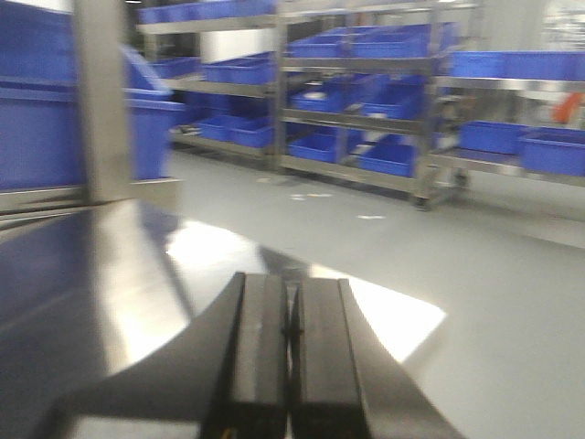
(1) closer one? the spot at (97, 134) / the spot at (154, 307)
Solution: the spot at (154, 307)
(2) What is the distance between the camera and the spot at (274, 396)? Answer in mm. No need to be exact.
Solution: roughly 78 mm
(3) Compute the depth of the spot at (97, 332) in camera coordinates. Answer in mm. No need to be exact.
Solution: roughly 414 mm
